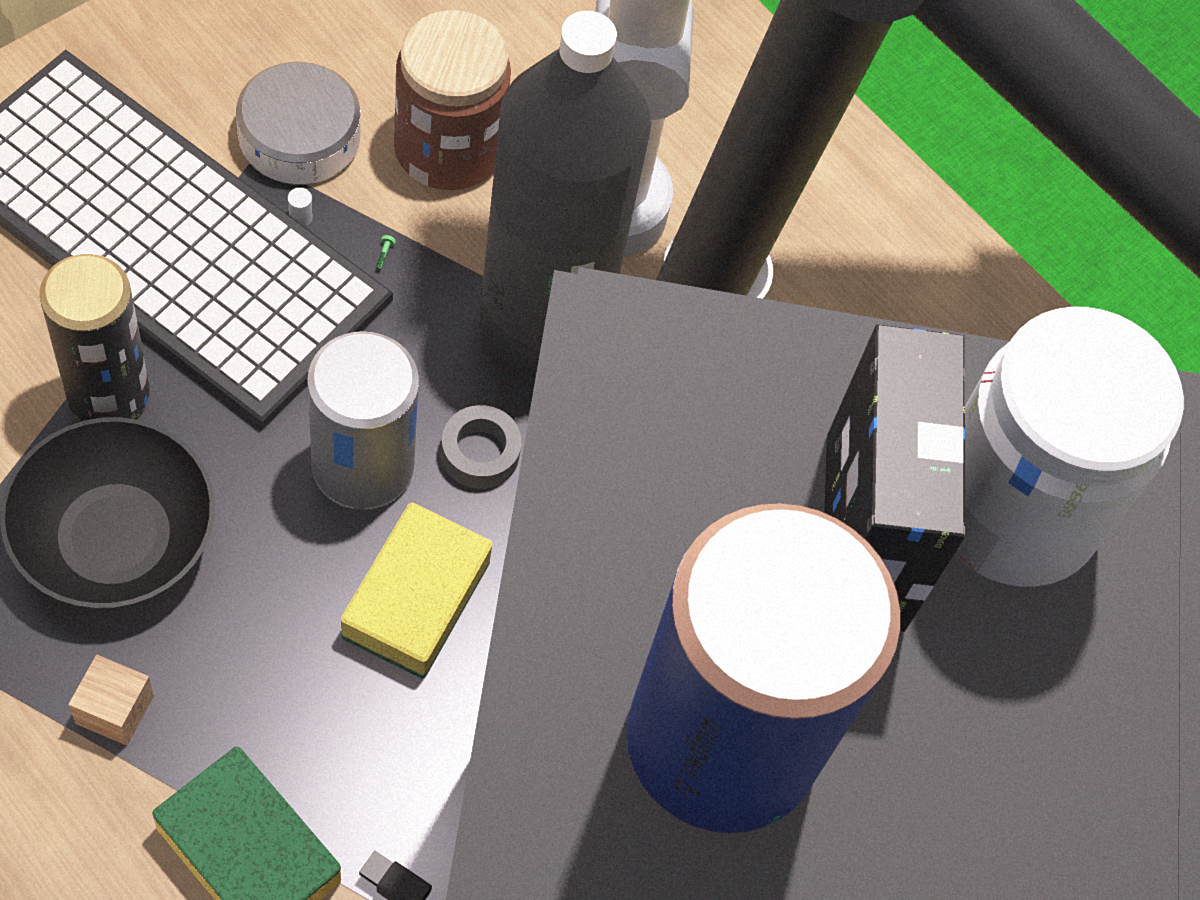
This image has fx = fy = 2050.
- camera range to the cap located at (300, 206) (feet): 5
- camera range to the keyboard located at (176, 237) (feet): 5
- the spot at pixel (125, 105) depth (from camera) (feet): 5
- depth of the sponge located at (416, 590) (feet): 4
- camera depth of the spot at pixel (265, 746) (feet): 4
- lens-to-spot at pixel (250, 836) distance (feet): 4
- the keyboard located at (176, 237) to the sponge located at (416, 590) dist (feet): 1
